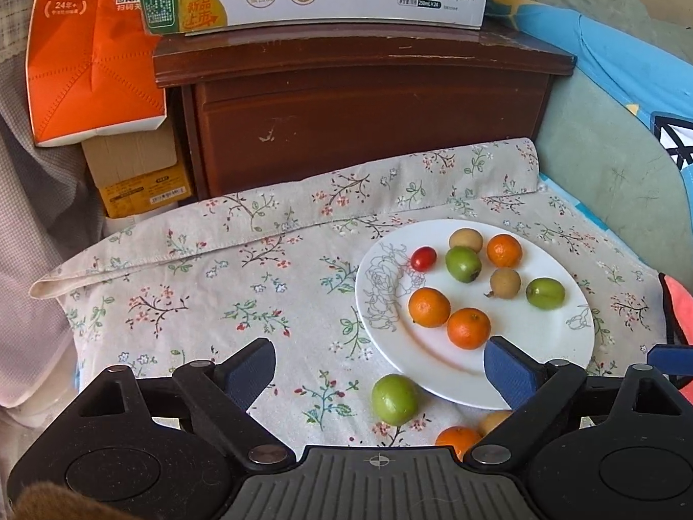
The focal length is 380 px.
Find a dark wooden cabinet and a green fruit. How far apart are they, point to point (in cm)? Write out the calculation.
Dark wooden cabinet: pixel (370, 113), depth ≈ 36.5 cm
Green fruit: pixel (394, 399), depth ≈ 21.6 cm
Difference across the image ≈ 22.7 cm
Depth difference = 36.5 - 21.6 = 14.9 cm
Total distance = √(difference across the image² + depth difference²) = √(22.7² + 14.9²) = 27.2 cm
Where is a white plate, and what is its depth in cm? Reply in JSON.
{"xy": [544, 338], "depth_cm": 28.2}
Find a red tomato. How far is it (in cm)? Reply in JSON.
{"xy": [424, 258], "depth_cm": 31.8}
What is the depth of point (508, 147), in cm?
44.8
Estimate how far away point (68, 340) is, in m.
0.39
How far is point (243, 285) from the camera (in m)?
0.30
